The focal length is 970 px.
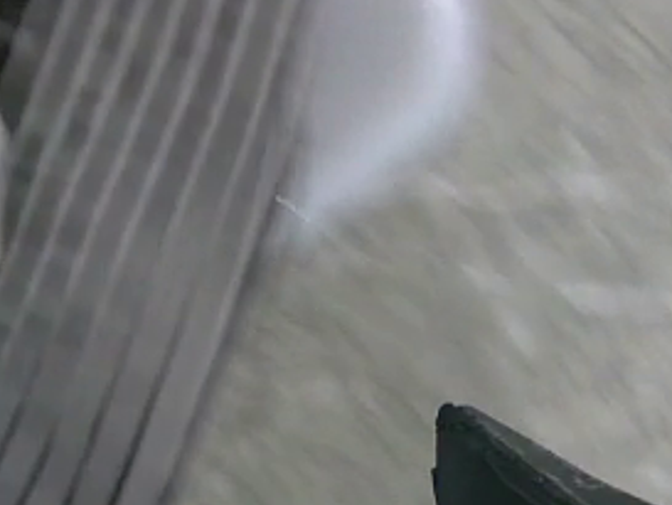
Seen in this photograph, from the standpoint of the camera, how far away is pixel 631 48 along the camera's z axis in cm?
41.1

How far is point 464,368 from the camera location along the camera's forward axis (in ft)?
1.252

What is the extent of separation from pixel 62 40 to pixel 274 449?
0.586ft

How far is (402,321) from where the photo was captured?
0.373 metres

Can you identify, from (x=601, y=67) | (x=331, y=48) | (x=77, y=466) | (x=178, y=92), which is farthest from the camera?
(x=601, y=67)

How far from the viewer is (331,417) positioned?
14.24 inches

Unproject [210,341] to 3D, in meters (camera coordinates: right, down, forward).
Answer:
(-0.028, 0.019, 0.209)

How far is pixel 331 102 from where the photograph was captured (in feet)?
0.835

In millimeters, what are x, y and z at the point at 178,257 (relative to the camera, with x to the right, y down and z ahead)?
(-36, 1, 216)

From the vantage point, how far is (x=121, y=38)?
23.5cm

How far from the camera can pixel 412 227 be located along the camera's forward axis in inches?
14.77

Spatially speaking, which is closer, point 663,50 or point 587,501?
point 587,501

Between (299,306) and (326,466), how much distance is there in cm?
6.1

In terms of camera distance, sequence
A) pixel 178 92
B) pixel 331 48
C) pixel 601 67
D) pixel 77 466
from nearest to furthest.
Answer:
1. pixel 77 466
2. pixel 178 92
3. pixel 331 48
4. pixel 601 67

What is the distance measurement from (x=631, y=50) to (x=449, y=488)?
30.6 cm

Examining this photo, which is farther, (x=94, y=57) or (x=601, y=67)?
(x=601, y=67)

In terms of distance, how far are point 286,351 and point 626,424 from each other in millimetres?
148

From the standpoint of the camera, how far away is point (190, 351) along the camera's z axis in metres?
0.208

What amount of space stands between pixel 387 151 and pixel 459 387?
5.97 inches

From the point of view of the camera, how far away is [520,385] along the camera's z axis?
0.390m

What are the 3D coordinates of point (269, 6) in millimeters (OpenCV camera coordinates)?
(-17, -61, 243)

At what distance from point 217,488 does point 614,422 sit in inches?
6.54

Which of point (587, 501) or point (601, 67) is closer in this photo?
point (587, 501)
